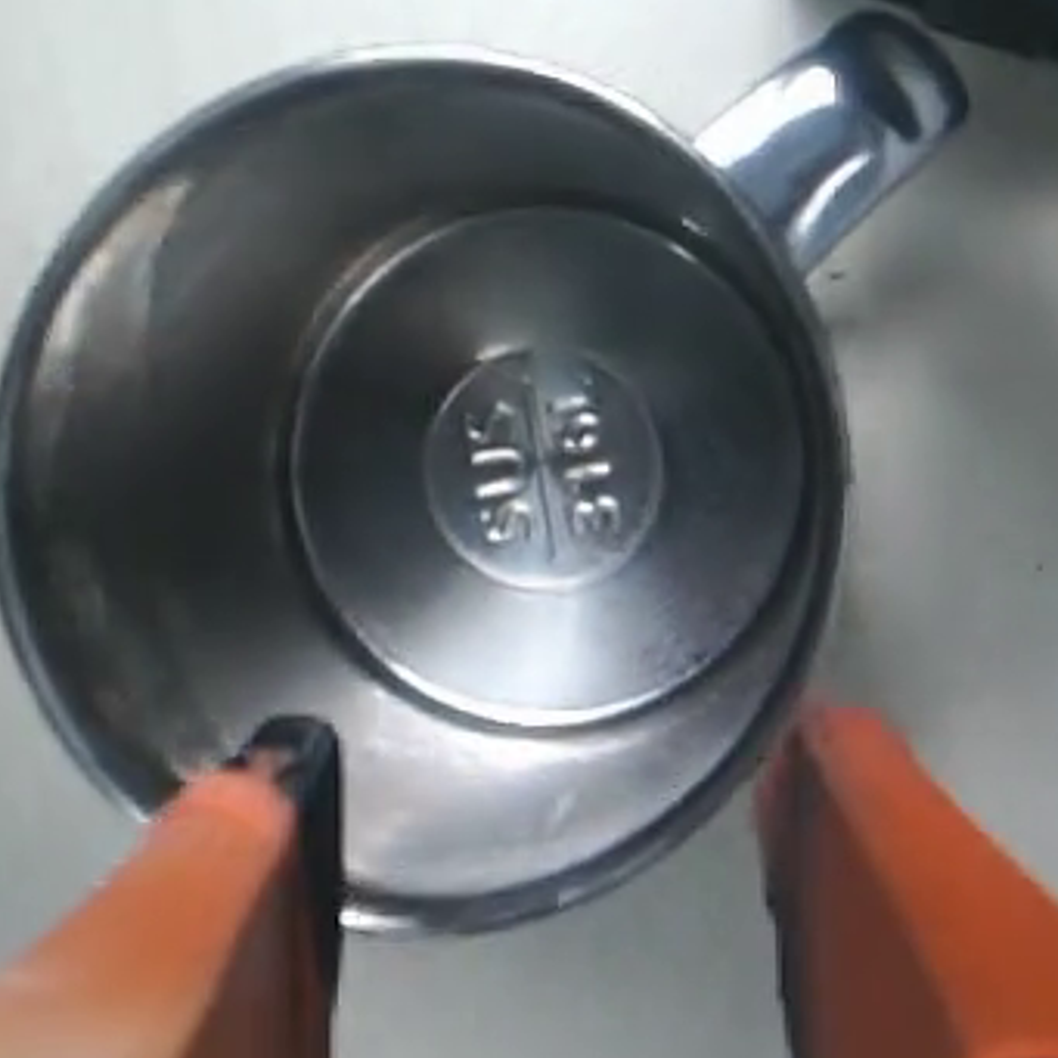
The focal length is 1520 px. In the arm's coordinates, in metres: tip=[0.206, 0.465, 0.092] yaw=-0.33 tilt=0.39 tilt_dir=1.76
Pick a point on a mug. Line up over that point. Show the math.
Mug: at (560, 575)
Where the gripper would land: (665, 686)
Error right in the image ≈ -0.013 m
Error up in the image ≈ 0.011 m
Image right, in the arm's axes = (cos(yaw), sin(yaw)) = (cos(-0.33), sin(-0.33)) = (0.946, -0.324)
Image up, in the arm's axes = (-sin(yaw), cos(yaw)) = (0.324, 0.946)
Move = error right * image right + error up * image up = -0.013 * (0.946, -0.324) + 0.011 * (0.324, 0.946) = (-0.009, 0.015) m
Goal = tip + move = (0.206, 0.465) + (-0.009, 0.015) = (0.197, 0.480) m
Distance to move = sqrt((-0.009)^2 + 0.015^2) = 0.017 m
Lined up before moving (within 0.02 m)? 0.017 < 0.02, so yes
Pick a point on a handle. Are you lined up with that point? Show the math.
Handle: at (848, 113)
Where the gripper would land: (665, 686)
Error right in the image ≈ 0.019 m
Error up in the image ≈ 0.066 m
Image right, in the arm's axes = (cos(yaw), sin(yaw)) = (cos(-0.33), sin(-0.33)) = (0.946, -0.324)
Image up, in the arm's axes = (-sin(yaw), cos(yaw)) = (0.324, 0.946)
Move = error right * image right + error up * image up = 0.019 * (0.946, -0.324) + 0.066 * (0.324, 0.946) = (0.039, 0.056) m
Goal = tip + move = (0.206, 0.465) + (0.039, 0.056) = (0.245, 0.521) m
Distance to move = sqrt(0.039^2 + 0.056^2) = 0.068 m
Lined up (within 0.02 m)? 0.068 >= 0.02, so no
